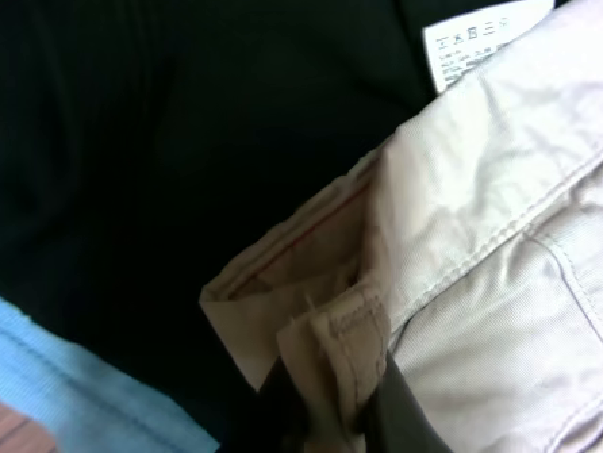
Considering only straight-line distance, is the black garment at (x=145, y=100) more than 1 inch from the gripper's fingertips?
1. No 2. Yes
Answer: 2. Yes
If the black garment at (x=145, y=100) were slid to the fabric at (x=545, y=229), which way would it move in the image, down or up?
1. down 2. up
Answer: 1. down
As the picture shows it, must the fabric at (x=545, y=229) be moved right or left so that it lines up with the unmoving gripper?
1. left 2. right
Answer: 1. left
